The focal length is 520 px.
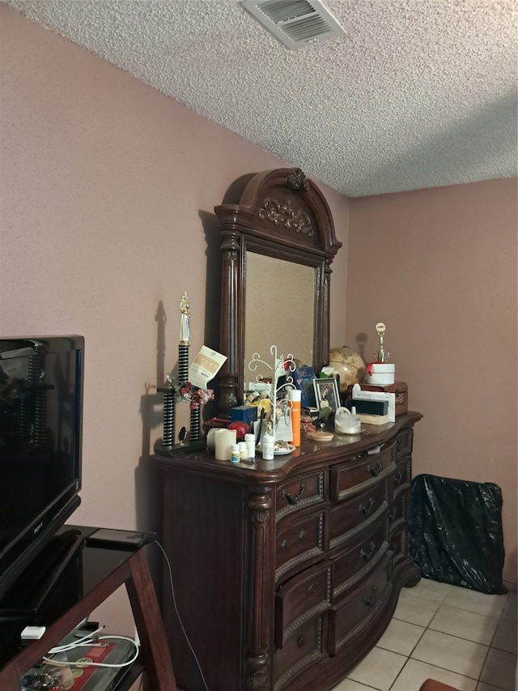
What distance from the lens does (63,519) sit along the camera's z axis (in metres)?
1.41

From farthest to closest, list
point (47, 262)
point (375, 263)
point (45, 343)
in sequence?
point (375, 263) → point (47, 262) → point (45, 343)

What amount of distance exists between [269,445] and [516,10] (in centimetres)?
149

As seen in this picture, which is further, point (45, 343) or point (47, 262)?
point (47, 262)

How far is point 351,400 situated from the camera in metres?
2.65

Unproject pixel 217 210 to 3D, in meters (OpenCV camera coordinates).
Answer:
(-0.17, -0.56, 2.13)

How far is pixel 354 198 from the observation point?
11.0 feet

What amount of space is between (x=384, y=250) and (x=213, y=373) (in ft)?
5.91

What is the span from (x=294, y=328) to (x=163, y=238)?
3.00 ft

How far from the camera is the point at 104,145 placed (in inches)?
68.6

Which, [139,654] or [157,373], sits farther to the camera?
[157,373]

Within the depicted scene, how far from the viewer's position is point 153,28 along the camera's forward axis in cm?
153

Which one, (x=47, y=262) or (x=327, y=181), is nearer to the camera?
(x=47, y=262)

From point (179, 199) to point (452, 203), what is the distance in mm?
1768

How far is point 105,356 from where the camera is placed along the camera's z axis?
1775mm

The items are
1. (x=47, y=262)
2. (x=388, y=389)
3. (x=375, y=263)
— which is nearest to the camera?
(x=47, y=262)

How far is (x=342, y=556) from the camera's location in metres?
2.09

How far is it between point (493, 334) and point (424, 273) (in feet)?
1.76

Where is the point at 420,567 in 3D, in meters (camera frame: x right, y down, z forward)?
(0.95, 1.31, 3.04)

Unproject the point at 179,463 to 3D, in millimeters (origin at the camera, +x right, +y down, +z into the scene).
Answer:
(-282, 418, 1825)

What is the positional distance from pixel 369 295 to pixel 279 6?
2.11 meters

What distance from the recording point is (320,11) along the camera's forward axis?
4.67ft

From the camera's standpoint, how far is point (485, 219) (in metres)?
2.94
